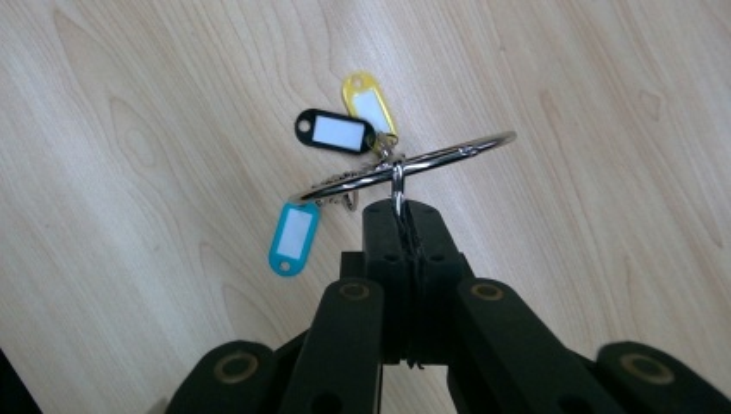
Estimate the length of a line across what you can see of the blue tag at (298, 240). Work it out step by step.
Actual span ≈ 2.1 cm
Opposite edges: (276, 233), (311, 244)
Apparent span = sqrt((311 - 276)^2 + (244 - 233)^2) = 37 px
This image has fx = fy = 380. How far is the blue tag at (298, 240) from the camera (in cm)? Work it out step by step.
Depth = focal length * actual span / apparent span = 380 * 2.1 / 37 = 21.6 cm
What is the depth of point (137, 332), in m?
0.221
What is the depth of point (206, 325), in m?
0.223
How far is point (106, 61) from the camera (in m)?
0.211
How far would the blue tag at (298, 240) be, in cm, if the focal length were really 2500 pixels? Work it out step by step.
Depth = focal length * actual span / apparent span = 2500 * 2.1 / 37 = 141.9 cm
